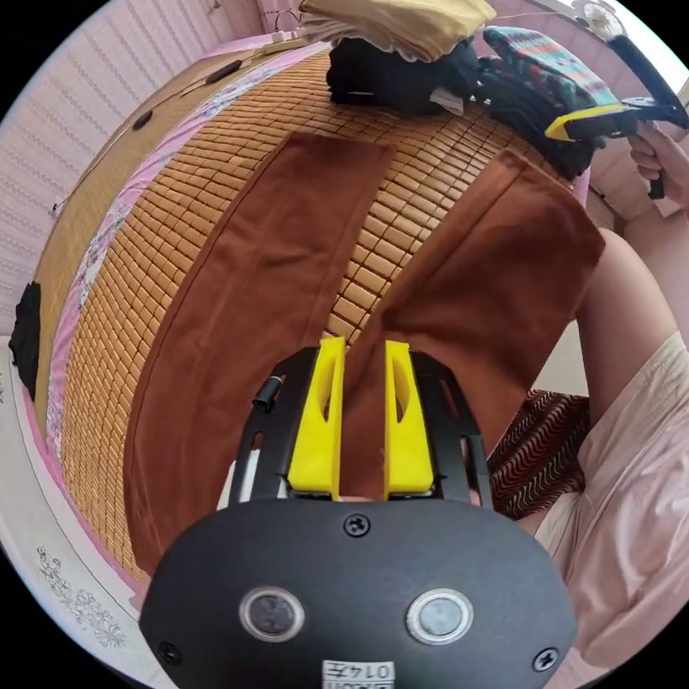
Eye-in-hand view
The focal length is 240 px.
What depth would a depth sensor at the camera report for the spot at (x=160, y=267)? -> 38.1 centimeters
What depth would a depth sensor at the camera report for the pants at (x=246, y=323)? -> 34.0 centimeters
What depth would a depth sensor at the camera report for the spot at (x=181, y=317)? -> 36.0 centimeters
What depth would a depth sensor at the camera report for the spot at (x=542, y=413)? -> 47.8 centimeters
